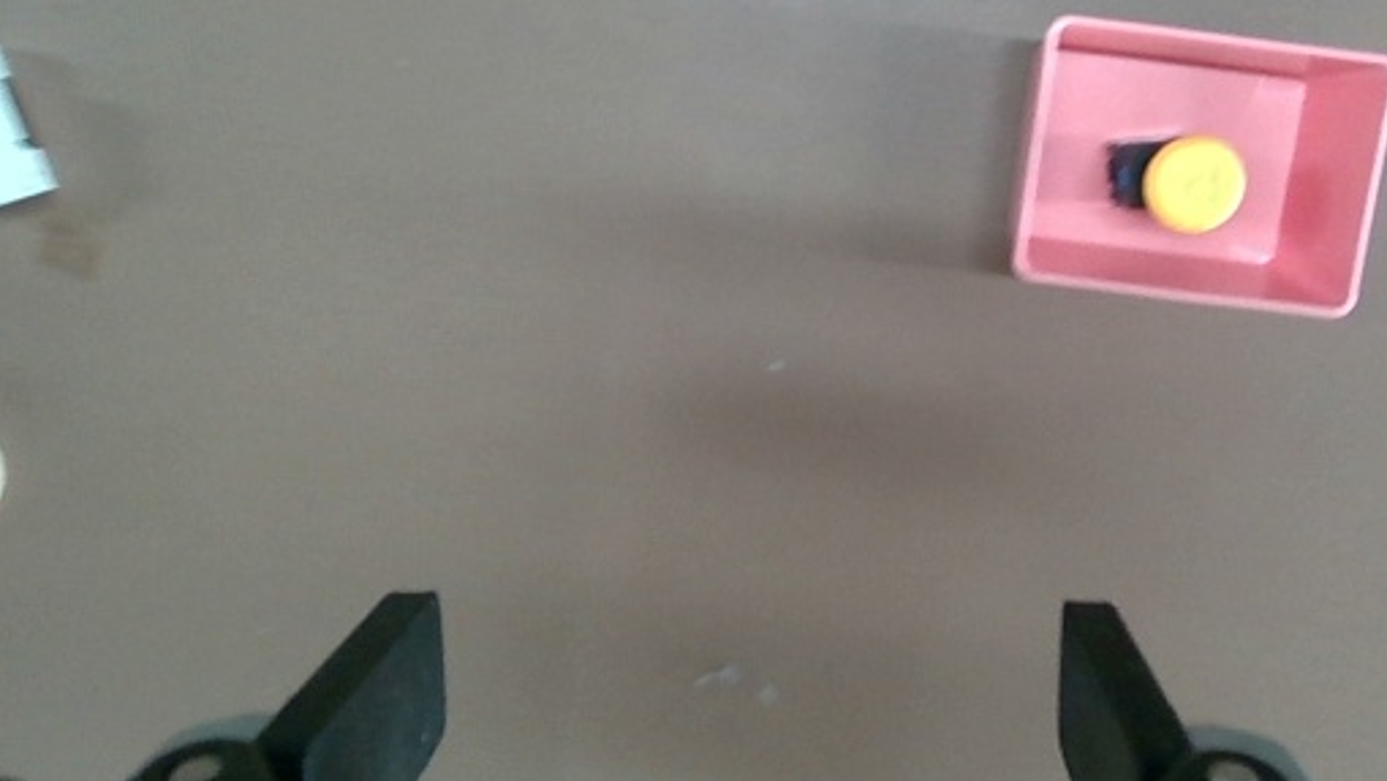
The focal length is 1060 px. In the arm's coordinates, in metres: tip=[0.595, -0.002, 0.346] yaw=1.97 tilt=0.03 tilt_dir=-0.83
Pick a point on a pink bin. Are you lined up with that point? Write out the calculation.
Pink bin: at (1328, 172)
Going straight down, the gripper lands at: (819, 276)
Gap right in the image ≈ 0.228 m
Gap up in the image ≈ 0.051 m
Image right, in the arm's axes = (cos(yaw), sin(yaw)) = (cos(1.97), sin(1.97)) = (-0.389, 0.921)
Image up, in the arm's axes = (-sin(yaw), cos(yaw)) = (-0.921, -0.389)
Move = gap right · image right + gap up · image up = 0.228 · (-0.389, 0.921) + 0.051 · (-0.921, -0.389) = (-0.136, 0.190) m
New position = tip + move = (0.595, -0.002) + (-0.136, 0.190) = (0.459, 0.188) m
Distance to move = √((-0.136)² + 0.190²) = 0.234 m
Lined up (within 0.02 m)? 0.234 ≥ 0.02, so no
